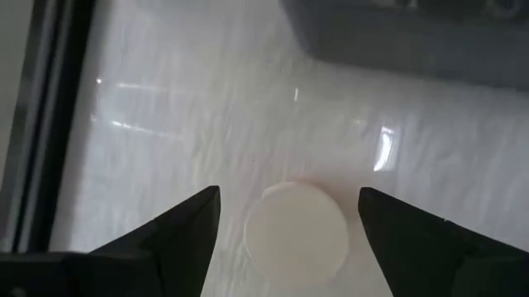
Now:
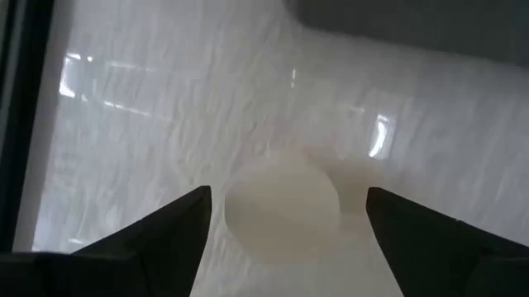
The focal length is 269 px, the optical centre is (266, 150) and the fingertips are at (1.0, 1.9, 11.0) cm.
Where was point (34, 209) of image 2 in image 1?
[67, 230]
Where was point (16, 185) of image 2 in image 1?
[50, 208]
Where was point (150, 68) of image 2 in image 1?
[173, 96]
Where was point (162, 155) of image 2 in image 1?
[186, 179]
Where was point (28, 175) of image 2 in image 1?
[62, 196]
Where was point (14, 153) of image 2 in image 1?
[49, 178]
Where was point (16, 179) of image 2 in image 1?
[50, 202]
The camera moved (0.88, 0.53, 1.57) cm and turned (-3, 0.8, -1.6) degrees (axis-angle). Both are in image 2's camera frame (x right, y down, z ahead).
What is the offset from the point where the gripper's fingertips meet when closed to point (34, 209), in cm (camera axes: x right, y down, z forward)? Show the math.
In image 1: (67, 230)
Lens distortion: small
Without the rotation = (67, 230) rotated by (3, -0.8, 1.6) degrees = (62, 210)
Parallax in x = 62 - 34 = 28 px
Pixels from centre = 62 - 266 = -204 px
Depth = (focal length × move right - pixels from centre × move ahead) / parallax = (269 × 0.88 - (-204) × 1.57) / 28 = (236.72 - (-320.28)) / 28 = 557 / 28 = 19.9 cm
Right of the camera ≈ -17.5 cm
Down from the camera ≈ 4.5 cm
Offset = (right, down, depth) - fingertips = (-17.5, 4.5, 19.9) - (1.0, 1.9, 11.0) = (-18.5, 2.6, 8.9) cm
If I closed now, would that point be between the fingertips? no
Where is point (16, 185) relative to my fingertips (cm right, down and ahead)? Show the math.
In image 1: (50, 208)
Lens distortion: small
Without the rotation = (50, 208) rotated by (3, -0.8, 1.6) degrees = (44, 188)
Parallax in x = 44 - 16 = 28 px
Pixels from centre = 44 - 266 = -222 px
Depth = (focal length × move right - pixels from centre × move ahead) / parallax = (269 × 0.88 - (-222) × 1.57) / 28 = (236.72 - (-348.54)) / 28 = 585.26 / 28 = 20.9 cm
Right of the camera ≈ -19.8 cm
Down from the camera ≈ 2.7 cm
Offset = (right, down, depth) - fingertips = (-19.8, 2.7, 20.9) - (1.0, 1.9, 11.0) = (-20.8, 0.8, 9.9) cm
If I closed now, would that point be between the fingertips? no
